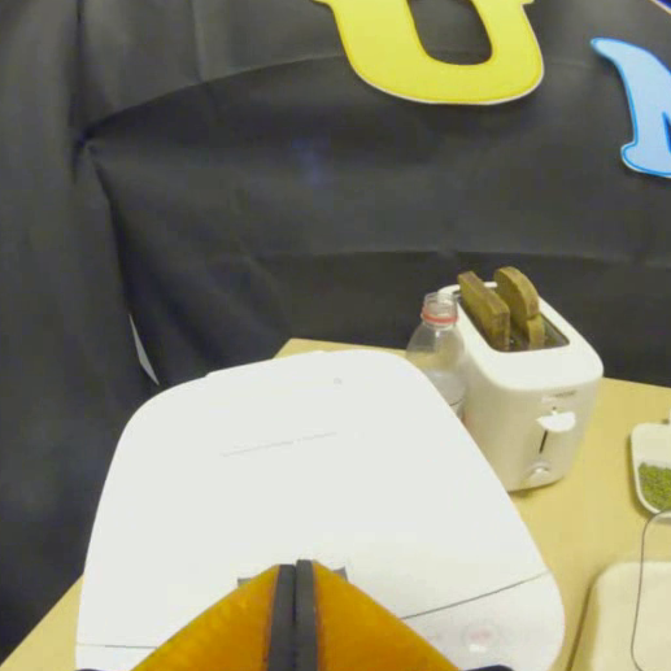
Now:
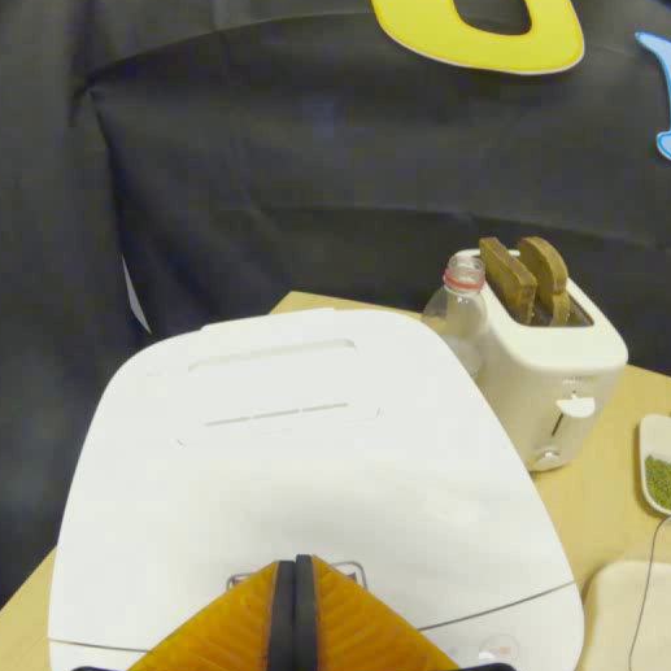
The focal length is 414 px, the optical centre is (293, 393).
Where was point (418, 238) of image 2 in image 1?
[403, 278]
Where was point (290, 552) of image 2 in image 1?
[292, 559]
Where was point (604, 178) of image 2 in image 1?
[575, 200]
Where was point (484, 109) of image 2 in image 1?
[456, 146]
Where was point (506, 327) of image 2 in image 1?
[484, 354]
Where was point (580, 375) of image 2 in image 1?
[559, 392]
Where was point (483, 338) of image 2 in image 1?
[463, 367]
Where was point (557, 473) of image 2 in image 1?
[550, 488]
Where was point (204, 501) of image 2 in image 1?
[213, 518]
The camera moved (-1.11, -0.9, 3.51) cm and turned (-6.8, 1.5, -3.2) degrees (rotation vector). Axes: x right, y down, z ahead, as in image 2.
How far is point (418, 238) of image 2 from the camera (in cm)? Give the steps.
In image 1: (403, 278)
Lens distortion: too large to triangulate
Depth by eye: about 58.3 cm
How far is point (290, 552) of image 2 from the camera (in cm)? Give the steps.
In image 1: (292, 559)
Lens distortion: too large to triangulate
Depth by eye: about 16.9 cm
